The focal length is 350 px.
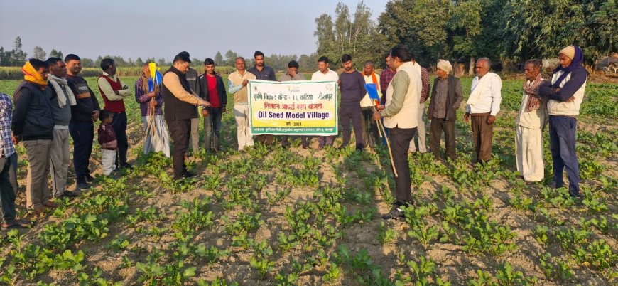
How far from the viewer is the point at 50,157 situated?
5648mm

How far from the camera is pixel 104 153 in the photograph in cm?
714

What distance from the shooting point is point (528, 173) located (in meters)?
6.33

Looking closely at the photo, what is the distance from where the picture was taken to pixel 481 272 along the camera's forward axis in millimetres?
3445

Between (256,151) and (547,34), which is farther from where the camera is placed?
(547,34)

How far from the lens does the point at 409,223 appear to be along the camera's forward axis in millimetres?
4676

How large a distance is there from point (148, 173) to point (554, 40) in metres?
31.2

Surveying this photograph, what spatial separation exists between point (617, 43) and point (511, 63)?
51.3 feet

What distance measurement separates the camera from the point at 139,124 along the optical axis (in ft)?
44.4

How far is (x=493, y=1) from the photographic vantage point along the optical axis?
43.4 meters

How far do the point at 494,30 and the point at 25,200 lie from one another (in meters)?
48.0

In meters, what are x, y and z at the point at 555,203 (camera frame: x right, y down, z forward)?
(3.61, 0.89, 5.12)

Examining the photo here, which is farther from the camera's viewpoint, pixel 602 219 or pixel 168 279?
pixel 602 219

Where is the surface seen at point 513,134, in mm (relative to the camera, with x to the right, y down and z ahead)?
(5846, -234, 10000)

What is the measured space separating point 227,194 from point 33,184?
2886 millimetres

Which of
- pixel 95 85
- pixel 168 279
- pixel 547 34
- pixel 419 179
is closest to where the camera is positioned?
pixel 168 279

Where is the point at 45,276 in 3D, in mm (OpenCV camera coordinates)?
(-2905, 1466, 3846)

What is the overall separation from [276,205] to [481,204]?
3162 millimetres

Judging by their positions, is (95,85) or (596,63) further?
(95,85)

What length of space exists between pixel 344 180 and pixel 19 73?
72464mm

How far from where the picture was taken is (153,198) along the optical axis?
19.7 feet

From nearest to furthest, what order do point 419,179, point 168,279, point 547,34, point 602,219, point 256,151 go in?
1. point 168,279
2. point 602,219
3. point 419,179
4. point 256,151
5. point 547,34

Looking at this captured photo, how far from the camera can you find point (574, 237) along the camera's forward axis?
4109 millimetres
